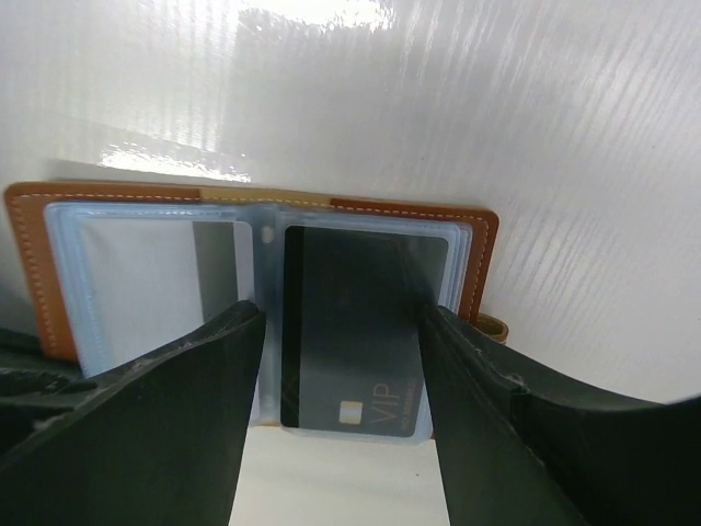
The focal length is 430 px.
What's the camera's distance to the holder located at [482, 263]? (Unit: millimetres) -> 156 millimetres
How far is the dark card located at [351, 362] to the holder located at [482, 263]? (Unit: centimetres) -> 6.1 centimetres
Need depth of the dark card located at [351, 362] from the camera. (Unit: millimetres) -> 164 millimetres
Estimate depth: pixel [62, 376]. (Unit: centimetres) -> 15.3 centimetres
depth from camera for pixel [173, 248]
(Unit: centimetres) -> 14.3 centimetres
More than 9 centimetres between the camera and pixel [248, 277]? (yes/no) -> yes
